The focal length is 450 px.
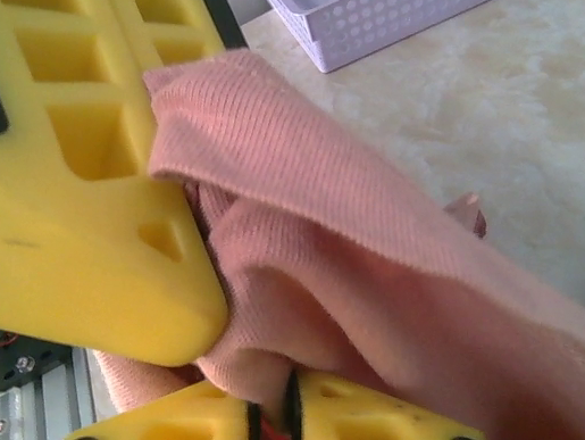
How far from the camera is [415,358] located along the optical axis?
8.0 cm

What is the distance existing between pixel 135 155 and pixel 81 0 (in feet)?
0.078

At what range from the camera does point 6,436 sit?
344 millimetres

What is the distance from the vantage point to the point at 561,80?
415 millimetres

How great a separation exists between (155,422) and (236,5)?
66.9cm

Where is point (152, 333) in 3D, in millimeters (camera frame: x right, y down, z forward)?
(-19, 16, 61)

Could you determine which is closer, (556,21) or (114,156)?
(114,156)

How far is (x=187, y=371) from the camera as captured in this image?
0.082 meters

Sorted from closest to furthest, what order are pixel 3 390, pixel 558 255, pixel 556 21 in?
pixel 558 255 → pixel 3 390 → pixel 556 21

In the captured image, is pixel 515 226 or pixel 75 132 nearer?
pixel 75 132

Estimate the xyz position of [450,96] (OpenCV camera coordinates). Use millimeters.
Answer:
(153, -120, 439)

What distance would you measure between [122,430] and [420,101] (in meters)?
0.435

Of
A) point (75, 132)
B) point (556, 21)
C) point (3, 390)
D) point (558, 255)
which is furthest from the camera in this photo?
point (556, 21)

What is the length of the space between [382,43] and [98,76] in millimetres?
490

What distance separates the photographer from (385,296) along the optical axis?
0.244 feet

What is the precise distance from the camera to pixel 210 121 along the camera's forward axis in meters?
0.061

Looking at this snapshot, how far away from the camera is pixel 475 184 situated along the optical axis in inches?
14.68

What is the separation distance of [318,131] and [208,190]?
0.017m

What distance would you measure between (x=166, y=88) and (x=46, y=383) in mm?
387

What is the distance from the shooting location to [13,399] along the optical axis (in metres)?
0.361

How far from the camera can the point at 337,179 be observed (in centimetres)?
6.0

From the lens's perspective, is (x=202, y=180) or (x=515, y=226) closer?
(x=202, y=180)

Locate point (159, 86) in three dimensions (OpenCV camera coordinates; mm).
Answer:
(-19, -19, 64)
